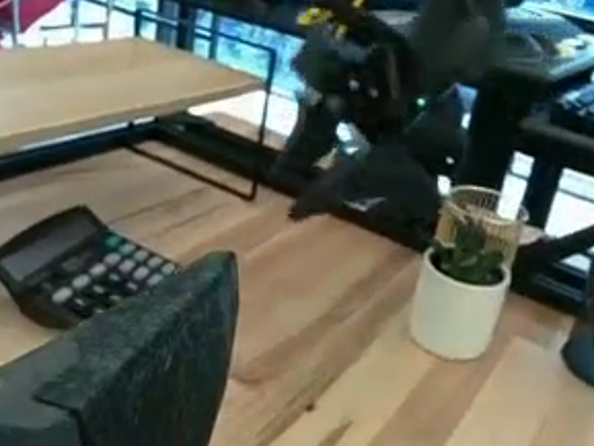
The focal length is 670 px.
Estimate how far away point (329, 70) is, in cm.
47.0
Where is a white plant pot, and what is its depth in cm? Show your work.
Pixel: (455, 307)
Opposite edges: (413, 298), (499, 319)
Size in pixels = sqrt((499 - 413)^2 + (319 - 298)^2) = 89 px
True size ≈ 7.5 cm
Depth = focal length * true size / size in pixels = 670 * 7.5 / 89 = 56.5 cm
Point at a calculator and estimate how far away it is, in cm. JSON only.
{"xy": [66, 266], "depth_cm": 54.1}
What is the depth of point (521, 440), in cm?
49.0
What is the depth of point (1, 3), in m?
3.517
